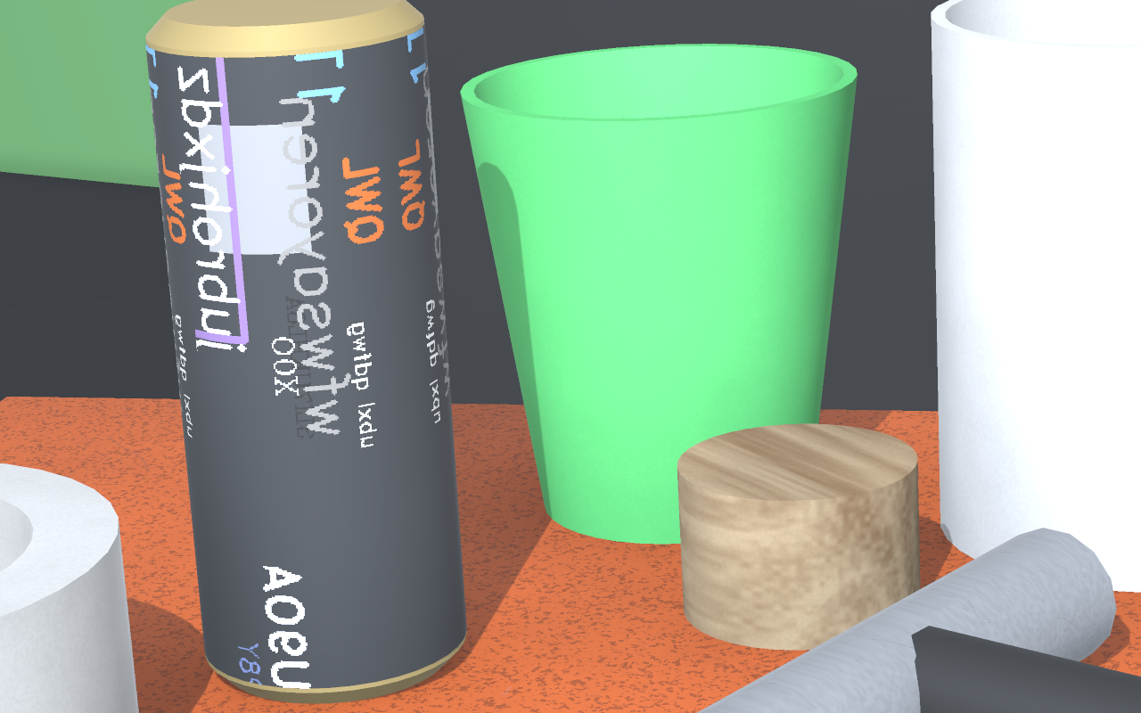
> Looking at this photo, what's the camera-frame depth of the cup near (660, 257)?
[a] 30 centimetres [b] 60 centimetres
[b]
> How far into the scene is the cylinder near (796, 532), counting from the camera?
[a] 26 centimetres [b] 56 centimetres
[b]
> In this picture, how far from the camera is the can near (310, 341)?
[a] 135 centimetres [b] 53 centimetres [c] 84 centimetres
[b]
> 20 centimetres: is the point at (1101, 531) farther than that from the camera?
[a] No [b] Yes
[b]
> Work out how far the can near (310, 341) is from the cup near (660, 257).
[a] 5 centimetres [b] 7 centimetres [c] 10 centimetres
[c]
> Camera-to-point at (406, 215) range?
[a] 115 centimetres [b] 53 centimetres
[b]
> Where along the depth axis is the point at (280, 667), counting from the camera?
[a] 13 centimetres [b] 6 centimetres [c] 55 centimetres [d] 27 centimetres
[c]
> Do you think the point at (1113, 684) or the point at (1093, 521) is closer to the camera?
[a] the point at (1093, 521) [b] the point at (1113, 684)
[b]
